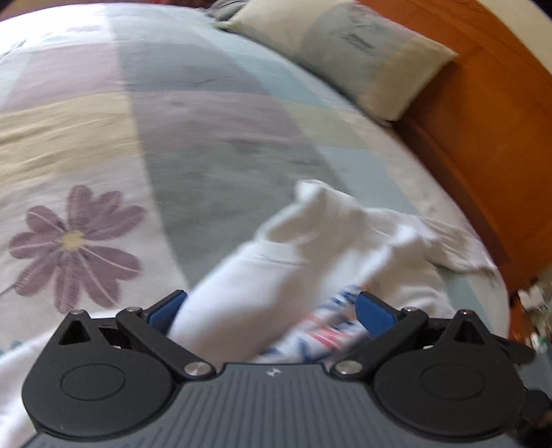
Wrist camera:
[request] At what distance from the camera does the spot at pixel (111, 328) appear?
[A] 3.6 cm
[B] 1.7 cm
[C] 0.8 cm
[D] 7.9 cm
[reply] [D]
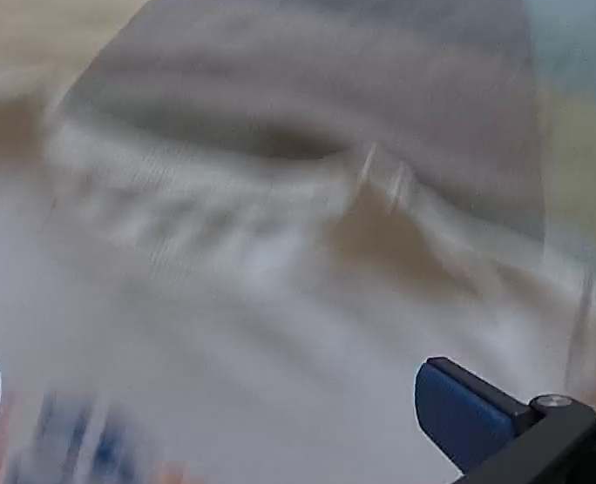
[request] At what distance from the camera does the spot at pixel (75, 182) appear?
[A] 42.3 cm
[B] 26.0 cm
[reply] [B]
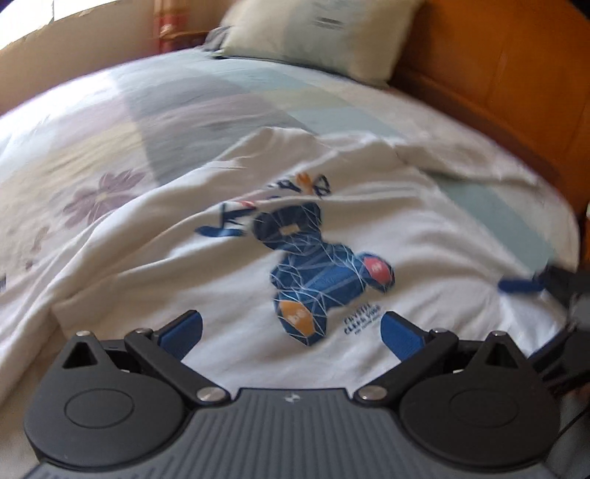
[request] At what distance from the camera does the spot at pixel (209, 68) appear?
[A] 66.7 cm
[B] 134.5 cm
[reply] [A]
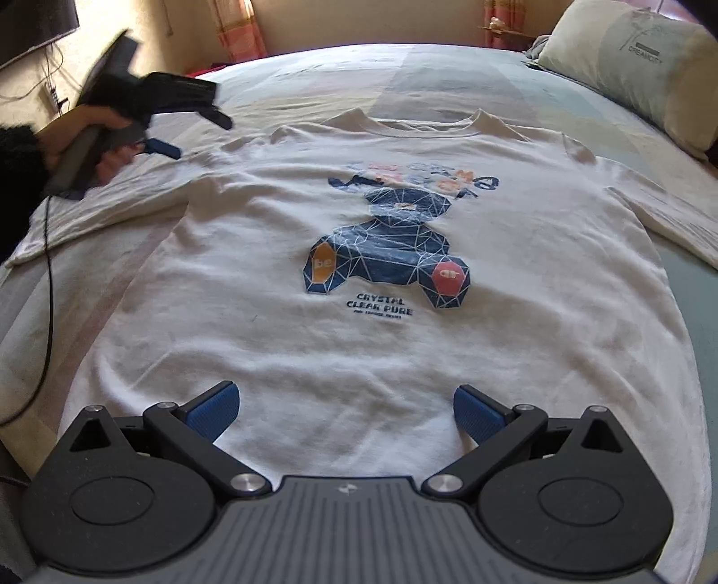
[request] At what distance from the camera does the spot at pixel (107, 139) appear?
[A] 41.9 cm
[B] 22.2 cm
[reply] [B]
